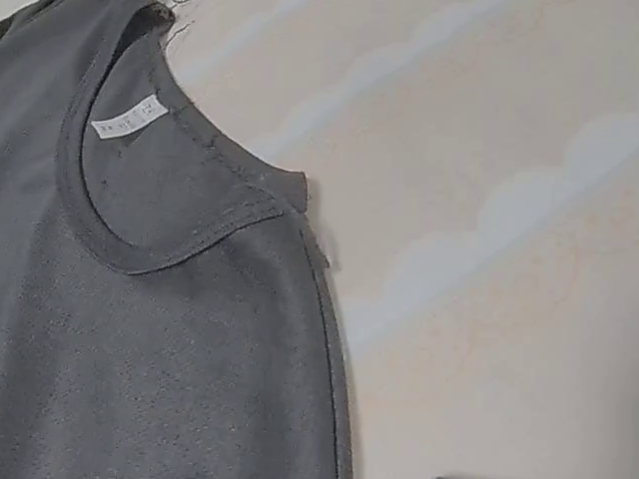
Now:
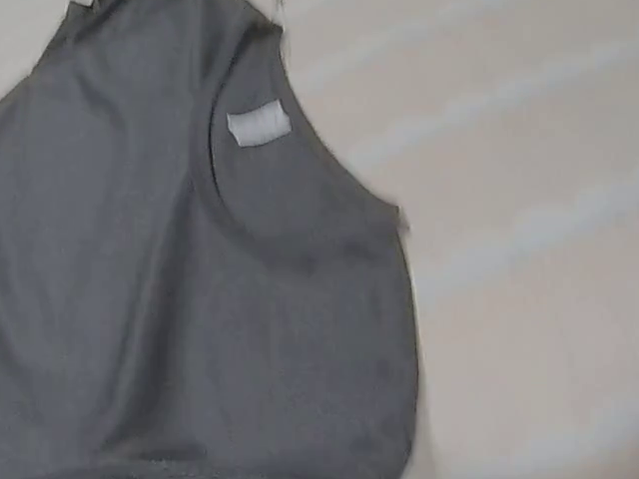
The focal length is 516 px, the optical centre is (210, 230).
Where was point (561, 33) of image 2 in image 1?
[635, 32]
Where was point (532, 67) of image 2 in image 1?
[615, 101]
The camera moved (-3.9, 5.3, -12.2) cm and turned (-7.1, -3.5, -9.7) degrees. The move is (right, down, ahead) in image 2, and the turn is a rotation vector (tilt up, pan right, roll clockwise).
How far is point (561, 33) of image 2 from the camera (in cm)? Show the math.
Same point in image 1: (635, 32)
Lens distortion: too large to triangulate
Estimated depth ≈ 23.1 cm
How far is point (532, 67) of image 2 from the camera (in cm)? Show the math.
Same point in image 1: (615, 101)
Lens distortion: too large to triangulate
Estimated depth ≈ 22.8 cm
